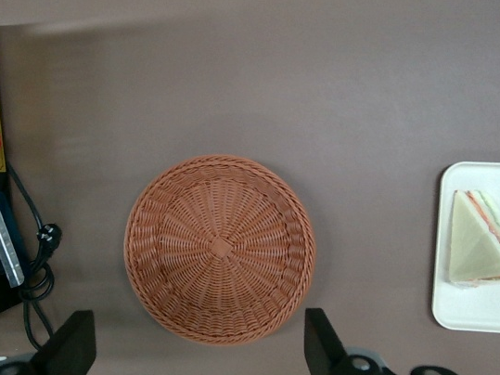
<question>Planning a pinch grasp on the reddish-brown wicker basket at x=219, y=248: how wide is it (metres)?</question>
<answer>Around 0.291 m, I'd say.</answer>
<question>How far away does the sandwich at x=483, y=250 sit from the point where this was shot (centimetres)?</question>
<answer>Roughly 50.1 cm from the viewpoint.</answer>
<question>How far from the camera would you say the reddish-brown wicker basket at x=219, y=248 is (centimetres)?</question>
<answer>That's 58.5 cm.</answer>
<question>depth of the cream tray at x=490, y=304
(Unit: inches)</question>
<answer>Somewhere near 22.4 in.</answer>
